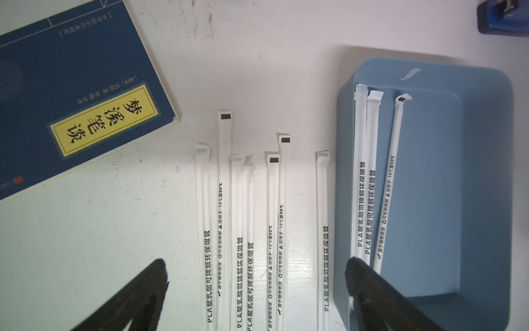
(1) How far away is the box at (x=429, y=200) from the hand's fingertips (cm)? Round it.
Solution: 24
(2) Tell me how the hand must move, in its own frame, to be at the book at (x=72, y=72). Give it in cm. Round it.
Solution: left by 18; up by 8; forward by 13
